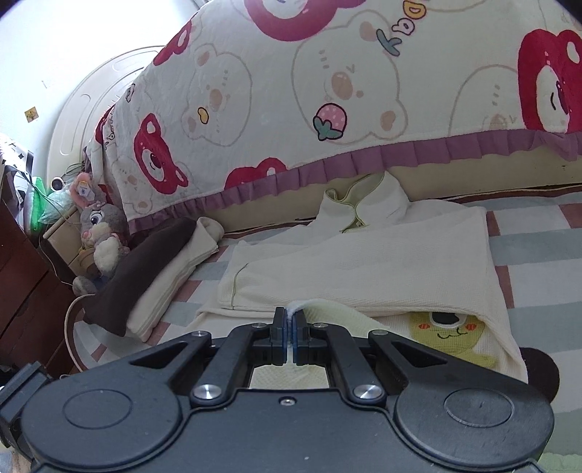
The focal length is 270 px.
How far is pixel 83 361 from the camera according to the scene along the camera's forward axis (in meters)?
0.57

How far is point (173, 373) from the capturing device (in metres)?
0.06

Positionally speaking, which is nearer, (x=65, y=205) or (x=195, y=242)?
(x=195, y=242)

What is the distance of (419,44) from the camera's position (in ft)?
0.92

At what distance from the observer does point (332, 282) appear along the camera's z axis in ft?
1.30

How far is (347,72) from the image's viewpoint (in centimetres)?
36.3

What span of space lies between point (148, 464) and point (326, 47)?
493mm

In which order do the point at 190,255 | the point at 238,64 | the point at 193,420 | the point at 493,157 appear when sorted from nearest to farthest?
the point at 193,420 < the point at 493,157 < the point at 238,64 < the point at 190,255

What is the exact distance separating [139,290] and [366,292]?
1.596 ft

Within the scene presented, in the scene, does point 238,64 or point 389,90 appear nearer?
point 389,90

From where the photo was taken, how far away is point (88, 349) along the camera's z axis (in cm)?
60.4

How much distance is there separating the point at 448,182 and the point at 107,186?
1106 mm

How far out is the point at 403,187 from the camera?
1.510ft

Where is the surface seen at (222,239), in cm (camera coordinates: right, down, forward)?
(-18.8, -3.6, 76.5)

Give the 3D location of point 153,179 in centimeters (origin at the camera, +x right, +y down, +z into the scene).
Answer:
(-41.9, -22.5, 75.2)

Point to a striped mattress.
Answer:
(538, 255)

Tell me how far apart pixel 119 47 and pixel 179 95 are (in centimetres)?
143.7

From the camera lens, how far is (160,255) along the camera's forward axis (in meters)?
0.60
